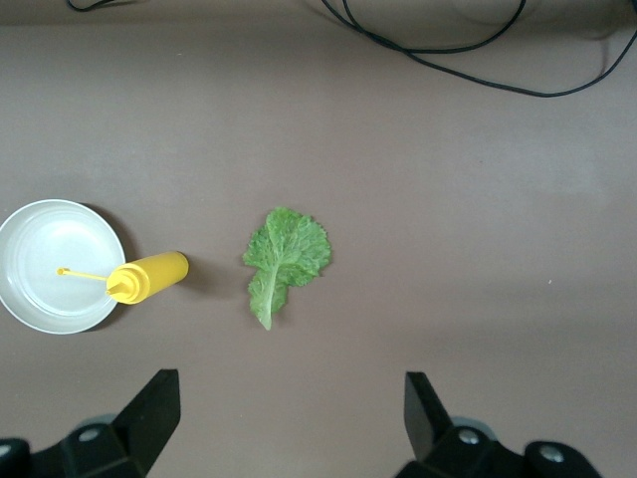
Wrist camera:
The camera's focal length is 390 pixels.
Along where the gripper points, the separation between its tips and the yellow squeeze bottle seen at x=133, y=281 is 0.27 m.
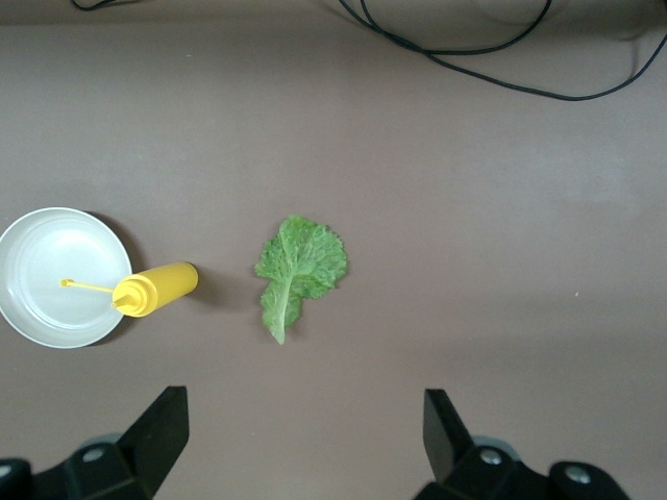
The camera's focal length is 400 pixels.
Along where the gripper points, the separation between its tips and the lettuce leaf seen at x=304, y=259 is 0.40 m.
